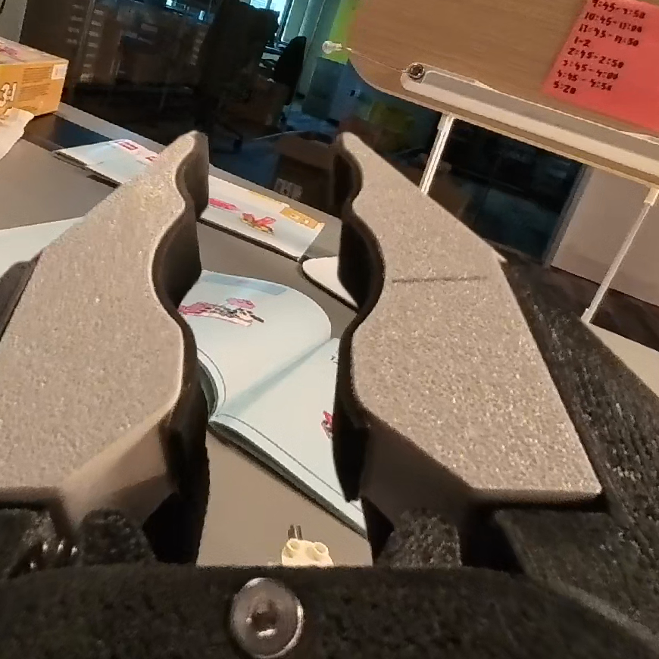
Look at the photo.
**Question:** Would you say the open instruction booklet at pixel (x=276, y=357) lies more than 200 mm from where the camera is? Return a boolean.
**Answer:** True

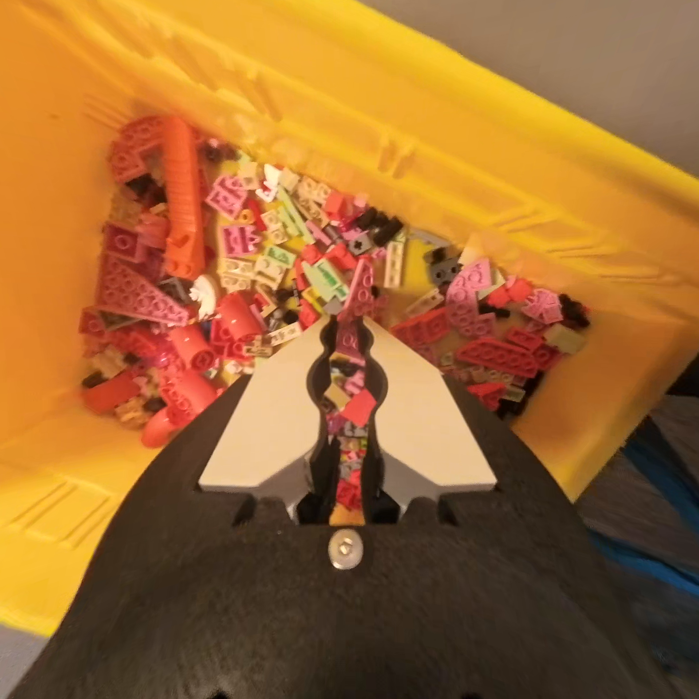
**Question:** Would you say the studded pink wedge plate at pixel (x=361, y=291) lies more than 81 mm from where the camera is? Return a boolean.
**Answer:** True

